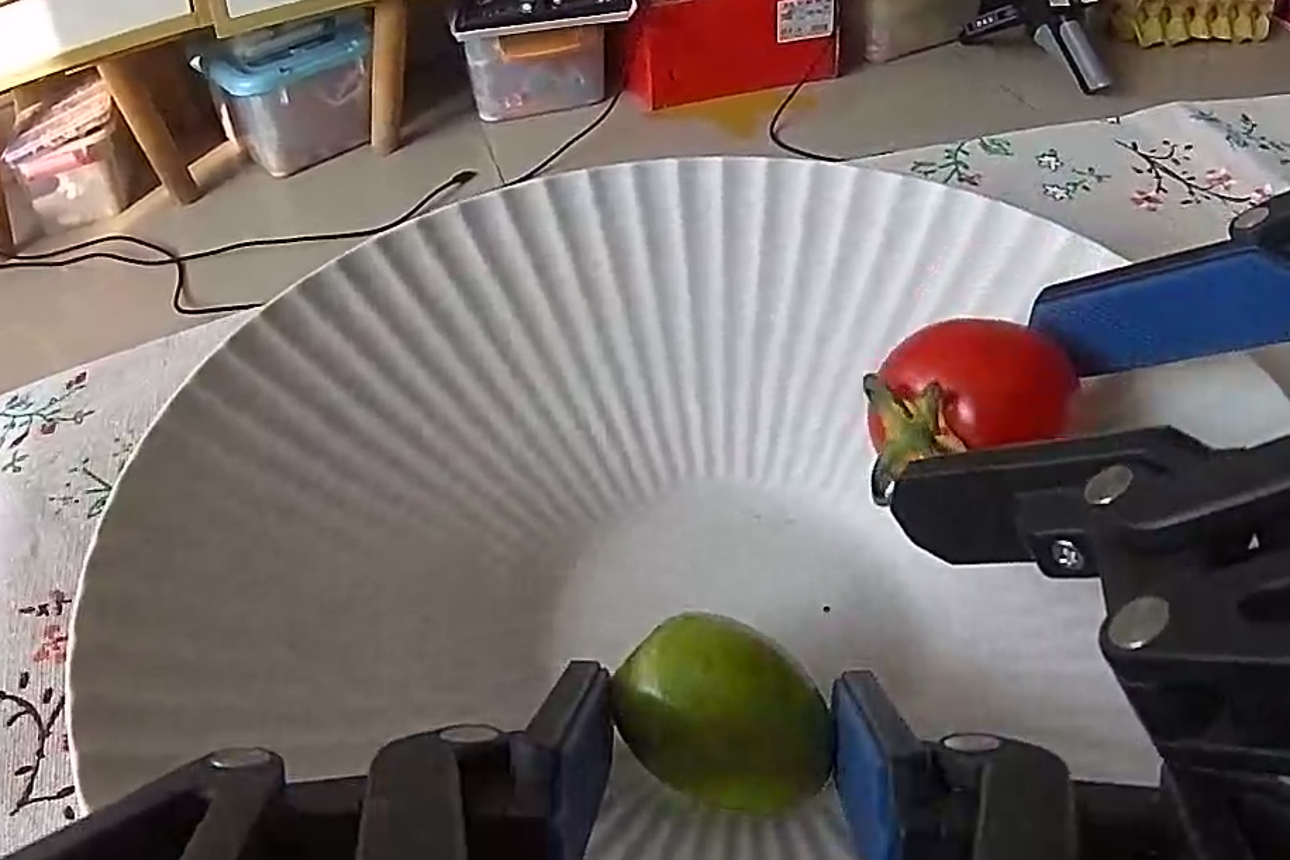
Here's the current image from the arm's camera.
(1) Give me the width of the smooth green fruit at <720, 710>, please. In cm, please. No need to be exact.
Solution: 3 cm.
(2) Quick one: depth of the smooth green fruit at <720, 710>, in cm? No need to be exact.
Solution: 14 cm.
